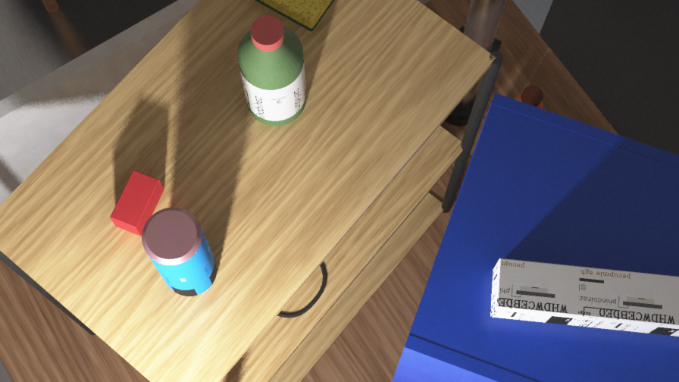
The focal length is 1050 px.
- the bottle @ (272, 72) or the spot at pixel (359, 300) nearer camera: the bottle @ (272, 72)
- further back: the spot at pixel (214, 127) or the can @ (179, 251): the spot at pixel (214, 127)
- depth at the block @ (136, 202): 1037 millimetres
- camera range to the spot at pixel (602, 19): 2065 millimetres
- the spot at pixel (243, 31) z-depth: 1132 millimetres
